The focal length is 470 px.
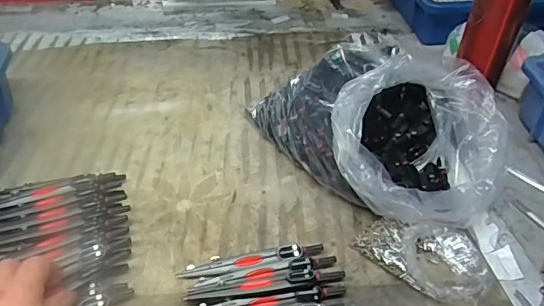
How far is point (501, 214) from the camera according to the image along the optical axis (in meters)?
0.491

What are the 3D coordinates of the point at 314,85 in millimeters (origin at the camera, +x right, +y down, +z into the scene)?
(47, -75, 517)

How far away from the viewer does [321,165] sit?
478mm

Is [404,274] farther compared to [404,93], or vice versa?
[404,93]

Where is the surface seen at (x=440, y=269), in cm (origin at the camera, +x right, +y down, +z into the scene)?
(15.5, 10.7, 43.2)

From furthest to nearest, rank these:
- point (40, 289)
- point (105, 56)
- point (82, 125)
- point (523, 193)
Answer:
point (105, 56)
point (82, 125)
point (523, 193)
point (40, 289)

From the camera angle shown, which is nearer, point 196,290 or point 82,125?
point 196,290

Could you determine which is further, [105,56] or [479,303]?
[105,56]

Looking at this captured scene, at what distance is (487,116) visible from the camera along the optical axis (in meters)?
0.496

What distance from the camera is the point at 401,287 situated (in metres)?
0.417

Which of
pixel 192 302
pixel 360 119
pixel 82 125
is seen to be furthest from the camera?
pixel 82 125

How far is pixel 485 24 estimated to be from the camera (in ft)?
1.838

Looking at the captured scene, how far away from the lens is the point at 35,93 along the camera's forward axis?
61.3 cm

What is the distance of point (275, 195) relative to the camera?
0.494 m

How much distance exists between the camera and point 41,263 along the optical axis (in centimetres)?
35.6

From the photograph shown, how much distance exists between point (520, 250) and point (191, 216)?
1.052 feet

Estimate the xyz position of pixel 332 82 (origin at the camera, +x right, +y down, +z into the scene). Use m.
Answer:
(0.068, -0.079, 0.522)

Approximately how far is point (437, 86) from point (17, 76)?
551 millimetres

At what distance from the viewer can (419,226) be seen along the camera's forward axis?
432 millimetres

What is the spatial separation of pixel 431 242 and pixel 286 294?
0.150 m

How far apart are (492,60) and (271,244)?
36.9 centimetres

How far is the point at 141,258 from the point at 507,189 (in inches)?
15.40

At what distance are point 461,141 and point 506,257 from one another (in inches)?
5.09
